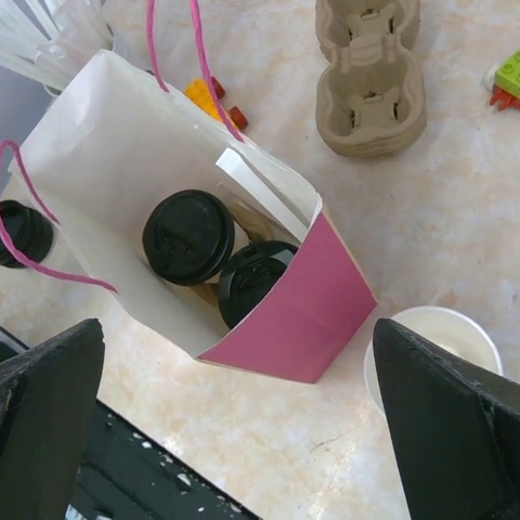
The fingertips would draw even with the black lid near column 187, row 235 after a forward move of 8.4 inches.
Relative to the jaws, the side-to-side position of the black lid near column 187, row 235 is 2.1 inches to the left.
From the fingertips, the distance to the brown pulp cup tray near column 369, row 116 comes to 16.5 inches.
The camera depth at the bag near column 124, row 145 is 15.4 inches.
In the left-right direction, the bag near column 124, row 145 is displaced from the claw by 4.0 inches to the left.
